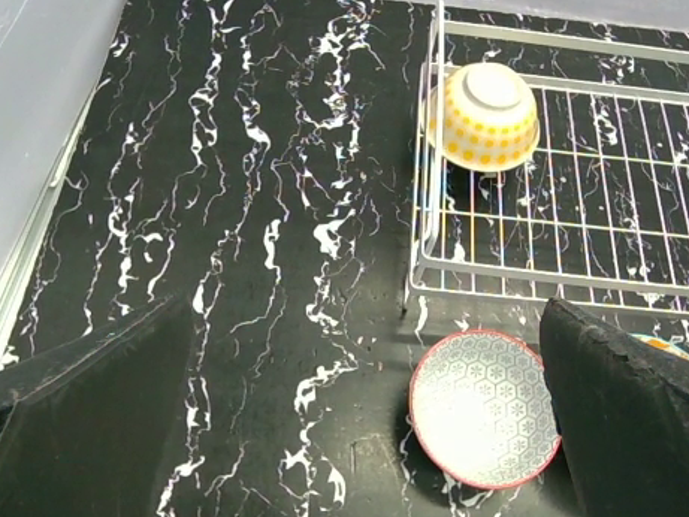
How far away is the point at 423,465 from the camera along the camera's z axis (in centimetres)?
47.1

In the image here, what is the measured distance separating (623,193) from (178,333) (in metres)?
0.578

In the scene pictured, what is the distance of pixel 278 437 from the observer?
1.558 ft

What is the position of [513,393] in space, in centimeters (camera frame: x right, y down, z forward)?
(13.6, 10.8, 46.8)

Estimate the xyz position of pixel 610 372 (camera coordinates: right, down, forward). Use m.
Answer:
(0.047, 0.020, 0.102)

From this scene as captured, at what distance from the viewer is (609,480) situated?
103 mm

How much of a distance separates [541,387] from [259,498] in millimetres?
233

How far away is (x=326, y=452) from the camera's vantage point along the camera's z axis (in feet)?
1.549

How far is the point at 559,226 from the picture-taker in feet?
1.902

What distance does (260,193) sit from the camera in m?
0.575

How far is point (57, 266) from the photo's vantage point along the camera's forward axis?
52.8 centimetres

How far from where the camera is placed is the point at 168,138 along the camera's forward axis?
1.961 feet

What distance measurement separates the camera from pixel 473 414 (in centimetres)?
46.5

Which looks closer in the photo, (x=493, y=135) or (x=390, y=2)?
(x=493, y=135)

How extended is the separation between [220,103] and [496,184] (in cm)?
30.4

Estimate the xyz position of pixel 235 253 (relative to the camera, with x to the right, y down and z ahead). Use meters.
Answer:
(-0.100, -0.005, 0.545)

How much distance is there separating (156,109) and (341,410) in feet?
1.191

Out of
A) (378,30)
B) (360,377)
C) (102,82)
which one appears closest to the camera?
(360,377)

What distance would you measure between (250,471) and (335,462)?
66mm

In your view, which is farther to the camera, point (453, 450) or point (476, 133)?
point (476, 133)

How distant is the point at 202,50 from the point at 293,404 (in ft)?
1.342

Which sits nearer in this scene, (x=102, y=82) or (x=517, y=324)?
(x=517, y=324)

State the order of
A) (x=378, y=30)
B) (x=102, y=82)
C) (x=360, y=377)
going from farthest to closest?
(x=378, y=30) → (x=102, y=82) → (x=360, y=377)
